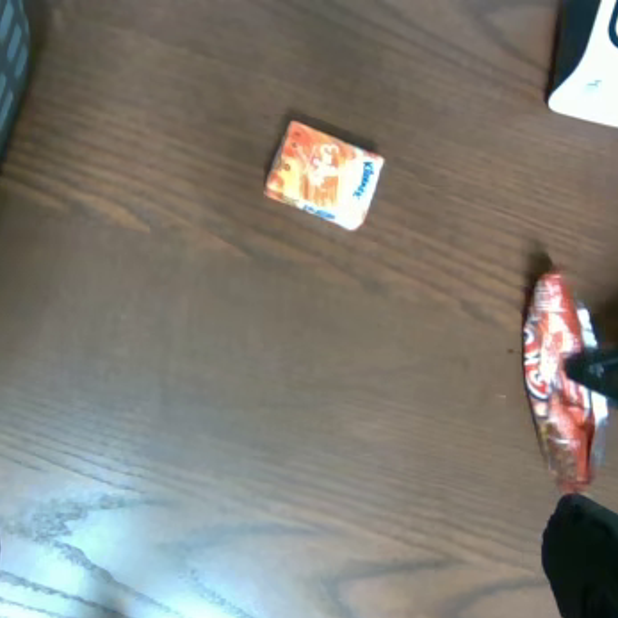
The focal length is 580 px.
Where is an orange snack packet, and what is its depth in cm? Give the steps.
Location: (325, 171)
Endpoints: (277, 157), (373, 195)
Size in pixels = √((373 - 277)² + (195 - 157)²) = 103 px
Physical size ≈ 7.5 cm
Depth = focal length · physical size / size in pixels = 580 · 7.5 / 103 = 42.2 cm
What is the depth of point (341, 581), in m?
0.426
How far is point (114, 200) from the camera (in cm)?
42.5
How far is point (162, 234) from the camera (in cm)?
42.7
